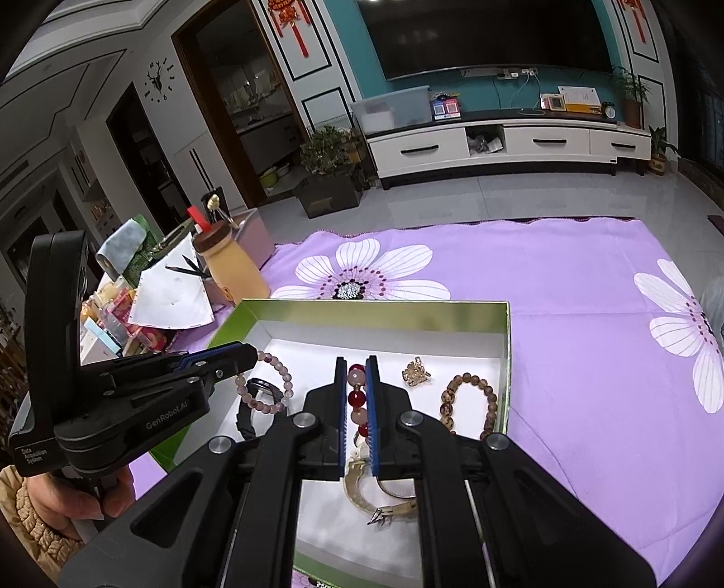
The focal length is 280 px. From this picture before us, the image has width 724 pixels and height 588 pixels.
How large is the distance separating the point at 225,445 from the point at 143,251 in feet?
2.204

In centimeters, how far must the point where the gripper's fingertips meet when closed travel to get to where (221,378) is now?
9.3

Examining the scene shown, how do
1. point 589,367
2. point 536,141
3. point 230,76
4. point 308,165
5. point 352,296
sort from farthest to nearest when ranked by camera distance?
point 230,76 → point 308,165 → point 536,141 → point 352,296 → point 589,367

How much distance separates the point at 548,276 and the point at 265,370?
0.353 meters

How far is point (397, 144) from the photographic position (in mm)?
1503

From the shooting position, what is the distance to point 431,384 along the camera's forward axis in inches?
9.14

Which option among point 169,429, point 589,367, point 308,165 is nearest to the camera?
point 169,429

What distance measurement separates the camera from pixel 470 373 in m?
0.225

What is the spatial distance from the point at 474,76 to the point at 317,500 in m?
2.091

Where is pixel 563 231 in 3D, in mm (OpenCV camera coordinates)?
(299, -91, 318)

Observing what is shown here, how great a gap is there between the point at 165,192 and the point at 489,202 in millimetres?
4000

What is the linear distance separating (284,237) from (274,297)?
54.68 inches

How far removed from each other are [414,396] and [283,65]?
2.241 metres

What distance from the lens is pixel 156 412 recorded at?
90 millimetres

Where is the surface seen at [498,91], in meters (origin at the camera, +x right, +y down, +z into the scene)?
(0.930, -1.343, 1.300)

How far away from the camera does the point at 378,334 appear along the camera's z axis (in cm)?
25.6

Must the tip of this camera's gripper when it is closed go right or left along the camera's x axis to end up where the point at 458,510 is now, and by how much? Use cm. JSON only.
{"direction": "right", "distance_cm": 2.1}

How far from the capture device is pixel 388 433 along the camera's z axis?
3.06 inches

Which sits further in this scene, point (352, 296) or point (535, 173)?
point (535, 173)

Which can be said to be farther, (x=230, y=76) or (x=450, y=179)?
(x=230, y=76)

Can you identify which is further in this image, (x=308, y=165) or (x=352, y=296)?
(x=308, y=165)

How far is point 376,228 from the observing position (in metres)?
1.428

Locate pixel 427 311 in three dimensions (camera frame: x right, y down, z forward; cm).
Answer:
(5.5, 1.4, 21.4)

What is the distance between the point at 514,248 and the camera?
329 mm

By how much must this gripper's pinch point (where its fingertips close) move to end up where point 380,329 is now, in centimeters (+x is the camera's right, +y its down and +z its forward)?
(1.9, -0.5, 12.0)

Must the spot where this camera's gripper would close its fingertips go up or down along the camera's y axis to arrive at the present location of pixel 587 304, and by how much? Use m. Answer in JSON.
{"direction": "up", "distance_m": 0.025}

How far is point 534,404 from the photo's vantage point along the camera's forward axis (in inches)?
7.19
